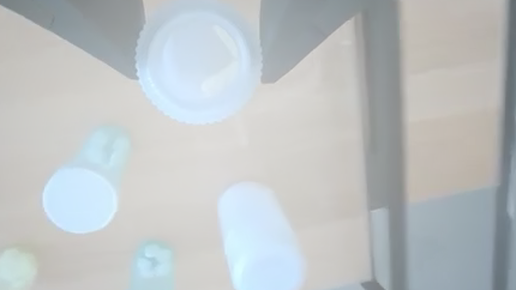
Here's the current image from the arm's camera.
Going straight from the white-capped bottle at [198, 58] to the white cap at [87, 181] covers 7 cm.
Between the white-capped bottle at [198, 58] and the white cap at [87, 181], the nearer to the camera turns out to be the white-capped bottle.
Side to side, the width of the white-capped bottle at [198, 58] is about 3 cm.
